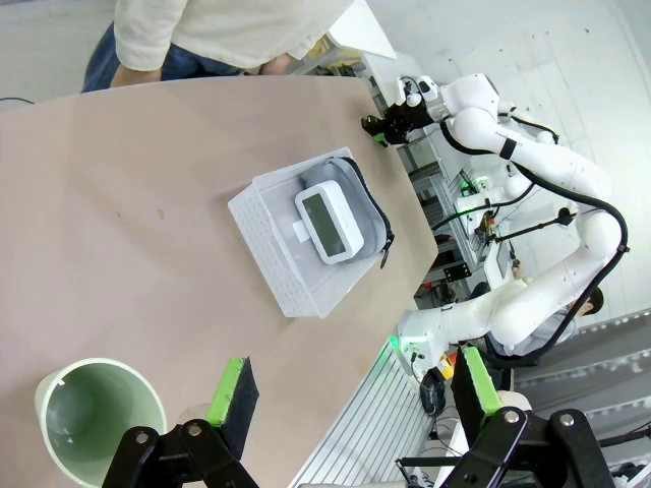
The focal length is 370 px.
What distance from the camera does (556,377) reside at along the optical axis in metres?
2.498

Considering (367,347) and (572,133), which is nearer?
(367,347)

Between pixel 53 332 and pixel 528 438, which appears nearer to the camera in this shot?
pixel 528 438

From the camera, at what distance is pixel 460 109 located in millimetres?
797

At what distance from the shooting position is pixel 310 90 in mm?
784

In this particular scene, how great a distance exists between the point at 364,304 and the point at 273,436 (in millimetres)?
343

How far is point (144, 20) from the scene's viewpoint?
1.270 feet

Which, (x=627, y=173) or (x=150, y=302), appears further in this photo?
(x=627, y=173)

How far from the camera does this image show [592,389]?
213.9 centimetres

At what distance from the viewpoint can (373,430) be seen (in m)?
0.882

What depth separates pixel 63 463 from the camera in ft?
0.533

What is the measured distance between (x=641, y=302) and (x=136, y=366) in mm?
3610

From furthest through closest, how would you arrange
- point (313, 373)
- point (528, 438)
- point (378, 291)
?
point (378, 291) → point (313, 373) → point (528, 438)

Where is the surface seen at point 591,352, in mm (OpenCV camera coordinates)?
(2175, 756, 2503)

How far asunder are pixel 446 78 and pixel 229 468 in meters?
3.289

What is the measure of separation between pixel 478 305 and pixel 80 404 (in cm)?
95.2

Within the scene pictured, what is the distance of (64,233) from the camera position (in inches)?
12.56

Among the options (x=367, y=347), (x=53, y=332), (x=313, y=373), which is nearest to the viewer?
(x=53, y=332)

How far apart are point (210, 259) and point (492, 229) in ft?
7.865

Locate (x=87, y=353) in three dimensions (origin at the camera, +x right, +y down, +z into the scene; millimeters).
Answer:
(-252, 93, 312)

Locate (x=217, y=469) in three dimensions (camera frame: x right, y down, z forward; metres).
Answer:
(-0.029, 0.051, 0.078)

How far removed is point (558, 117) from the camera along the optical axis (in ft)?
7.743

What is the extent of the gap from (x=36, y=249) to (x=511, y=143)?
2.811ft
